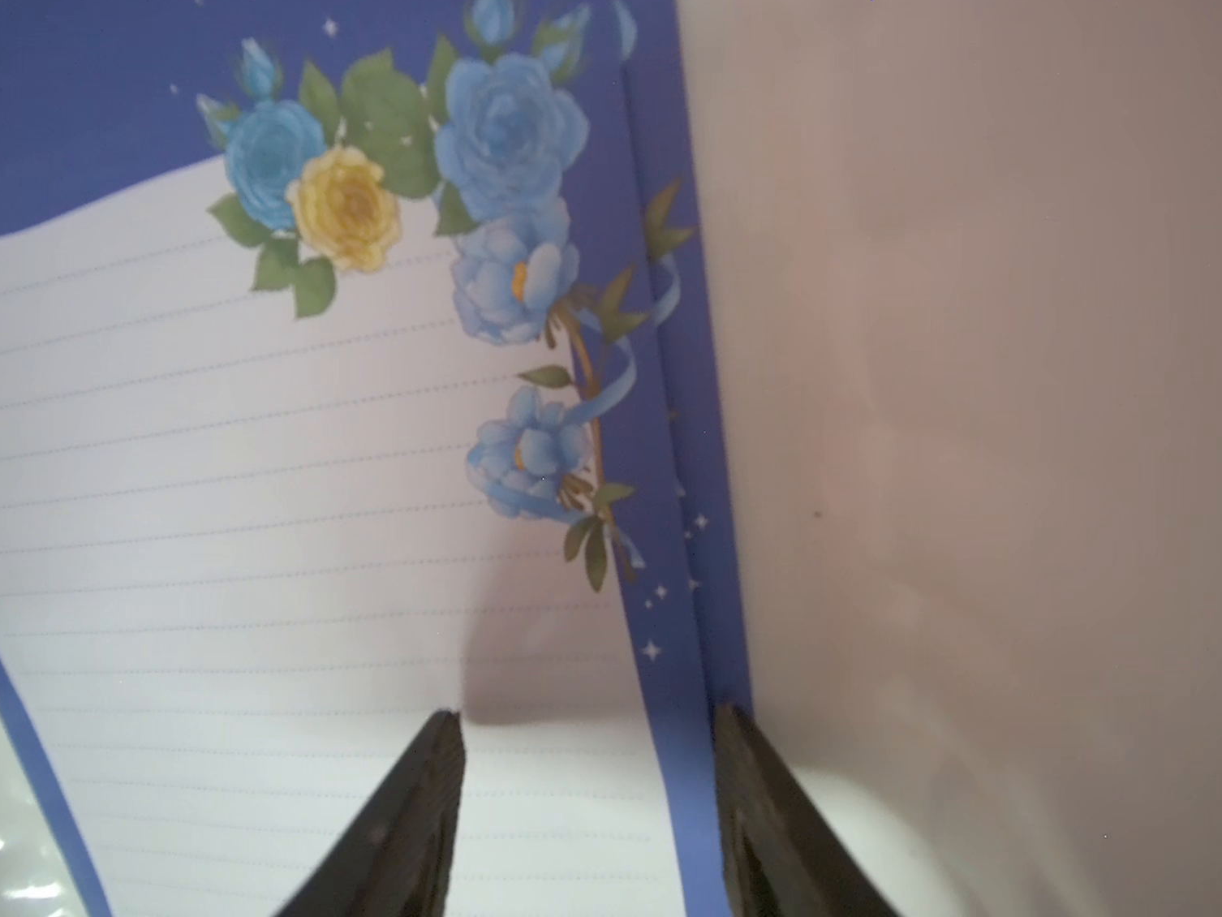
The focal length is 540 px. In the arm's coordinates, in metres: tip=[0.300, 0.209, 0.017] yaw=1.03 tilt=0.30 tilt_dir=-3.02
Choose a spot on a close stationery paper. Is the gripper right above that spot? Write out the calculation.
Close stationery paper: at (275, 367)
Where the gripper would land: (605, 702)
Offset right in the image ≈ -0.057 m
Offset up in the image ≈ 0.059 m
Image right, in the arm's axes = (cos(yaw), sin(yaw)) = (cos(1.03), sin(1.03)) = (0.515, 0.857)
Image up, in the arm's axes = (-sin(yaw), cos(yaw)) = (-0.857, 0.515)
Move = offset right * image right + offset up * image up = -0.057 * (0.515, 0.857) + 0.059 * (-0.857, 0.515) = (-0.080, -0.018) m
Goal = tip + move = (0.300, 0.209) + (-0.080, -0.018) = (0.220, 0.191) m
Length of the move = sqrt((-0.080)^2 + (-0.018)^2) = 0.082 m
Lined up (within 0.02 m)? 0.082 >= 0.02, so no
